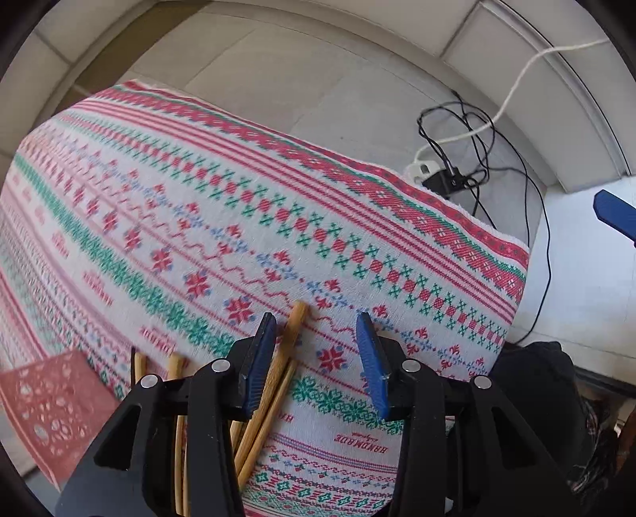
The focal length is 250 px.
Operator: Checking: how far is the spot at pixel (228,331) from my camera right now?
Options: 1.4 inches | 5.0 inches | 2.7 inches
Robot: 5.0 inches
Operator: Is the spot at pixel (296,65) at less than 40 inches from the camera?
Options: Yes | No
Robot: Yes
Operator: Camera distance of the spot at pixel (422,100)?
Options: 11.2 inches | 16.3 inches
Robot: 16.3 inches
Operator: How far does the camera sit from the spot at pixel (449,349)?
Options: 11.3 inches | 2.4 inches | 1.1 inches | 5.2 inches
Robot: 5.2 inches
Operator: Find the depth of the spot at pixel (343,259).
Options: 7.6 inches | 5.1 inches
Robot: 5.1 inches
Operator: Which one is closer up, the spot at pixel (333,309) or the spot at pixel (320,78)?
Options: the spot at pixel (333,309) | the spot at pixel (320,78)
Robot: the spot at pixel (333,309)
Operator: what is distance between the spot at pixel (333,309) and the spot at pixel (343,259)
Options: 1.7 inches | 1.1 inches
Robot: 1.1 inches
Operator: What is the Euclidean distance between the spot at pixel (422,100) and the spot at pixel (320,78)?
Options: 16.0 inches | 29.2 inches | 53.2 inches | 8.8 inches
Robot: 8.8 inches
